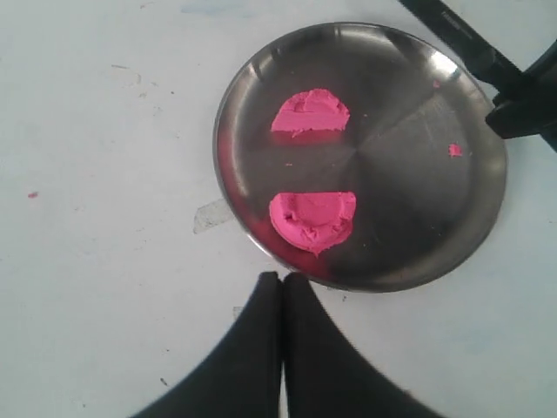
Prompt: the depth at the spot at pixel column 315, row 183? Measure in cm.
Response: approx. 37.7 cm

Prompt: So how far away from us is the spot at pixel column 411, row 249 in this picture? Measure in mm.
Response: approx. 361 mm

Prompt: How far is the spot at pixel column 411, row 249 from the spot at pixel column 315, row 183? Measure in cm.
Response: approx. 9.8 cm

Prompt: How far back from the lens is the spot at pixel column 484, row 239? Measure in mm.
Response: approx. 357 mm

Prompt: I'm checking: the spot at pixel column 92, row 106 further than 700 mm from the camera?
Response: no

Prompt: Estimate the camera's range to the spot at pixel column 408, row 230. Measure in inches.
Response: approx. 14.5 in

